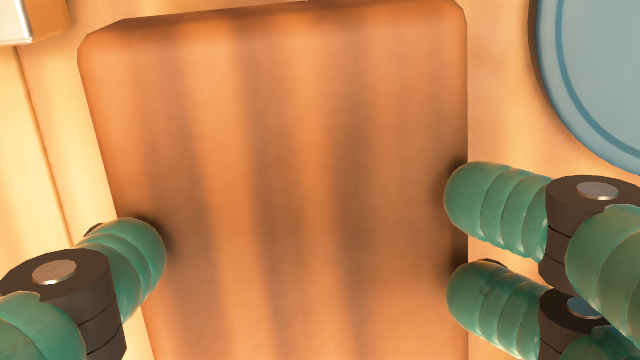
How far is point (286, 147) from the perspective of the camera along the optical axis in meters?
0.124

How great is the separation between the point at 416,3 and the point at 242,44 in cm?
3.5

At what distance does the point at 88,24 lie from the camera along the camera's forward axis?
174 mm

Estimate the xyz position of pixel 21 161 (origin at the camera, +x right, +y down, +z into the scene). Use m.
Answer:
(-0.096, -0.006, 0.191)

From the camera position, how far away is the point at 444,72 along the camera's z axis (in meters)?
0.117

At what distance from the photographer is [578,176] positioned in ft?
0.349

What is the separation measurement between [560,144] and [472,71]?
3.6 centimetres

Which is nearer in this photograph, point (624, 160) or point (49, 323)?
point (49, 323)

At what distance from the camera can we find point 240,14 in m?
0.120

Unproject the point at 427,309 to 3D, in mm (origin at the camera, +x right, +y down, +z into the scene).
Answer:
(25, 30, 139)

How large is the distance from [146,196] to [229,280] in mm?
27

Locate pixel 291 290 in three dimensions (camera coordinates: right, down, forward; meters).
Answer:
(-0.007, 0.026, 0.138)

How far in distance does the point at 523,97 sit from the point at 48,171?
0.150 meters

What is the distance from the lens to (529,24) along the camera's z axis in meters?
0.166

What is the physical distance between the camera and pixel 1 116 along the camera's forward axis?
0.186m

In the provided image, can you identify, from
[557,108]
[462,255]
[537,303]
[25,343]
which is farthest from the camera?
[557,108]

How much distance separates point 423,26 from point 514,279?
0.053 m

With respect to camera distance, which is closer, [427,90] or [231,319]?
[427,90]

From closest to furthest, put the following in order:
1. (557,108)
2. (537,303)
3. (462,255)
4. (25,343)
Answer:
(25,343) → (537,303) → (462,255) → (557,108)

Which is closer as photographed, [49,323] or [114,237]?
[49,323]

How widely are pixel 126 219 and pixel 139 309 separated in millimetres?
97

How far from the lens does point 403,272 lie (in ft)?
0.443

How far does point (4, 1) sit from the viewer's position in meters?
0.148
